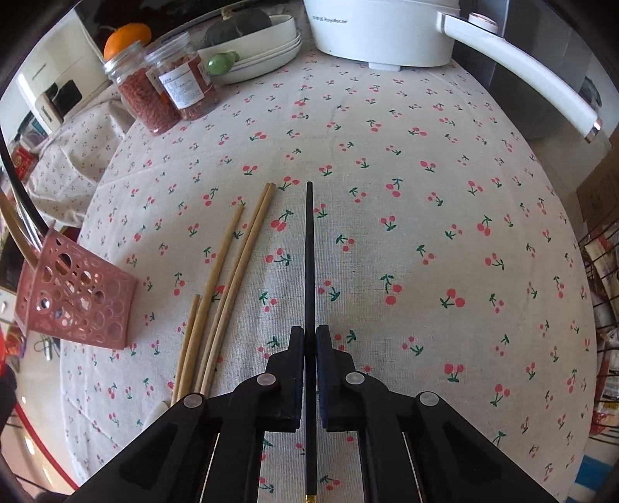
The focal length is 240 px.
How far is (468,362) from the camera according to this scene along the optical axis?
0.373 feet

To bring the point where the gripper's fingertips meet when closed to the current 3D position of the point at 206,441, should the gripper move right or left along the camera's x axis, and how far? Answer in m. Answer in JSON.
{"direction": "left", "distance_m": 0.032}

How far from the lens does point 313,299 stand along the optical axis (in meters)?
0.131

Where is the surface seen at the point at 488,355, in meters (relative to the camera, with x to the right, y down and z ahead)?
(0.110, 0.051, 0.112)

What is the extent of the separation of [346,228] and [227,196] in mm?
101

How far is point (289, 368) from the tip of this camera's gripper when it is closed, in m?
0.048

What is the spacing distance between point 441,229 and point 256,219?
0.129m

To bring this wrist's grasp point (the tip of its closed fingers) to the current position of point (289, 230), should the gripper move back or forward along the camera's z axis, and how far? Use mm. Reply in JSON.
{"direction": "forward", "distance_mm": 31}

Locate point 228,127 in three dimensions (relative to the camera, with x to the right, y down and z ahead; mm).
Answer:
(-90, -157, 213)

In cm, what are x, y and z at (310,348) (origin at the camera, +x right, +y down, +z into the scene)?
(0.0, 3.8, 11.6)

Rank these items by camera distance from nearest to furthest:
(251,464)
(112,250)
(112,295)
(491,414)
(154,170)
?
1. (251,464)
2. (491,414)
3. (112,295)
4. (112,250)
5. (154,170)

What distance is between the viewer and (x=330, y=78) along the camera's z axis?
0.222 meters

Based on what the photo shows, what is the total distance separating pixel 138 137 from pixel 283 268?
0.342m

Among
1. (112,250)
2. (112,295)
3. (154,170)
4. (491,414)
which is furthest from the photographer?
(154,170)

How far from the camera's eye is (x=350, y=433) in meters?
0.112

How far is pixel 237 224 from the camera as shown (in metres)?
0.169

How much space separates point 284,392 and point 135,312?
165 mm

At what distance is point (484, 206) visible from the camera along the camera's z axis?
0.144 m

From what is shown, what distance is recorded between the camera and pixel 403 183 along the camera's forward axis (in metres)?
0.160

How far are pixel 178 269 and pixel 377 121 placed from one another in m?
0.218

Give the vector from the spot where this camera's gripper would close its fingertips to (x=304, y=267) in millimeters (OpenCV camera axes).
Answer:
(-5, -39, 21)

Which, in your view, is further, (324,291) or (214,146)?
(214,146)

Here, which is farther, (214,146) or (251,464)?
(214,146)

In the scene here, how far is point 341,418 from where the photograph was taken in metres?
0.062

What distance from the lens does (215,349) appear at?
0.137 metres

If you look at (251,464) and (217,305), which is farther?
(217,305)

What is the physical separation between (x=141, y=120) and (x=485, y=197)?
0.402 m
